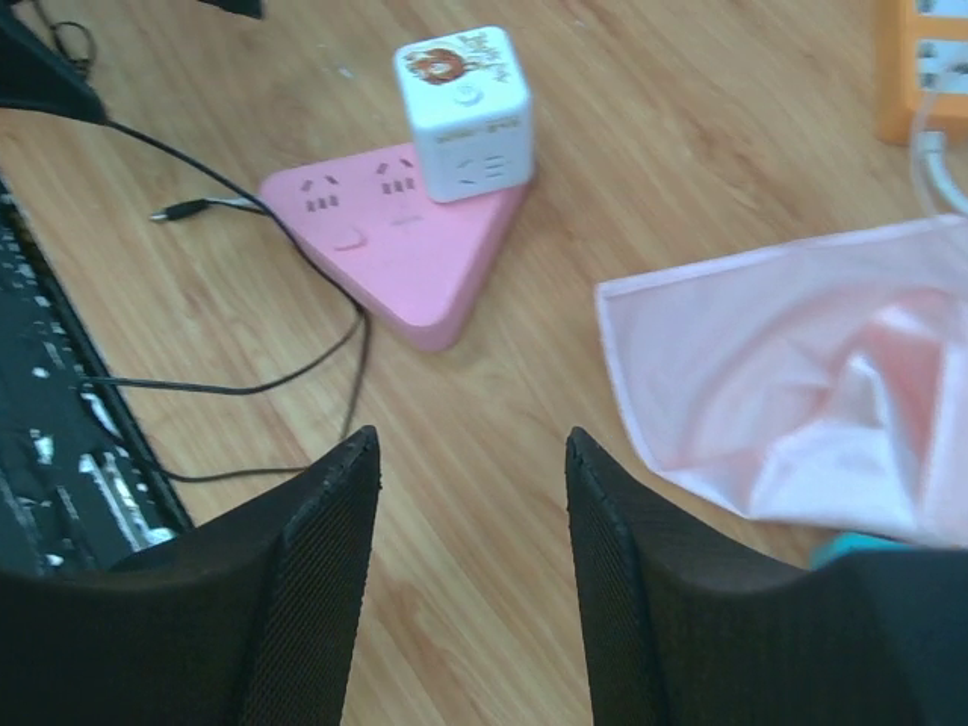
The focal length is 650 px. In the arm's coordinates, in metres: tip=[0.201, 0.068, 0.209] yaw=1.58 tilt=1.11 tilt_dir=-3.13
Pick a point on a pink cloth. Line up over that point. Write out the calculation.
Pink cloth: pixel (844, 400)
Where the gripper would land: (490, 490)
Error right in the picture ≈ 0.179 m
Error up in the picture ≈ 0.042 m
Picture right, in the arm's axes = (cos(yaw), sin(yaw)) = (cos(1.58), sin(1.58)) = (-0.009, 1.000)
Picture up, in the arm's axes = (-sin(yaw), cos(yaw)) = (-1.000, -0.009)
Move = error right · picture right + error up · picture up = 0.179 · (-0.009, 1.000) + 0.042 · (-1.000, -0.009) = (-0.044, 0.179) m
Target = tip + move = (0.201, 0.068) + (-0.044, 0.179) = (0.157, 0.247) m
Length of the move = √((-0.044)² + 0.179²) = 0.184 m
Already lined up (within 0.02 m)? 0.184 ≥ 0.02, so no
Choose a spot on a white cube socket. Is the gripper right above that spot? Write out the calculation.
White cube socket: pixel (462, 79)
Where the gripper would land: (490, 490)
Error right in the picture ≈ -0.011 m
Error up in the picture ≈ 0.180 m
Picture right, in the arm's axes = (cos(yaw), sin(yaw)) = (cos(1.58), sin(1.58)) = (-0.009, 1.000)
Picture up, in the arm's axes = (-sin(yaw), cos(yaw)) = (-1.000, -0.009)
Move = error right · picture right + error up · picture up = -0.011 · (-0.009, 1.000) + 0.180 · (-1.000, -0.009) = (-0.180, -0.013) m
Target = tip + move = (0.201, 0.068) + (-0.180, -0.013) = (0.021, 0.055) m
Length of the move = √((-0.180)² + (-0.013)²) = 0.180 m
Lined up (within 0.02 m)? 0.180 ≥ 0.02, so no
